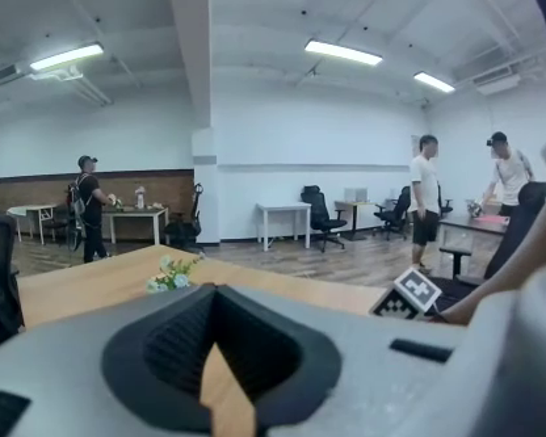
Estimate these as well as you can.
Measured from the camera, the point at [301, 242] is 3.72m away.
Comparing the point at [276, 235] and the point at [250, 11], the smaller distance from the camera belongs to the point at [250, 11].
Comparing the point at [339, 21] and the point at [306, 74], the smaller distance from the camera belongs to the point at [339, 21].
